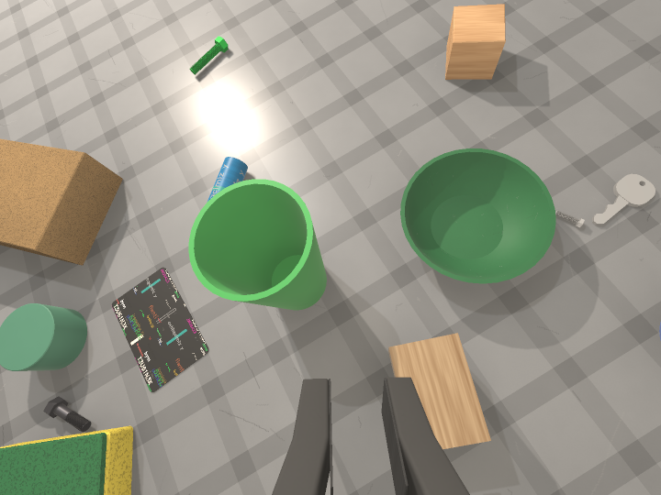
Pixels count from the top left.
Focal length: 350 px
Distance from camera to the card near (159, 329) minus distance to the sponge near (70, 465): what is it? A rough figure will do.
54 millimeters
Distance from camera to the cup near (258, 247) minus distance to the block near (443, 389): what is it? A rough figure will do.
61 millimeters
what is distance of the bolt near (570, 218) to the camera
A rough figure will do.
253 millimeters
Identify whichever of point (392, 376) and point (405, 146) lies farther from the camera.
point (405, 146)
Give the depth of the bowl near (477, 215) relative to the camera. A rough figure will do.
264 millimeters
how far the key near (627, 196) from point (216, 16)
A rough figure will do.
429 millimeters
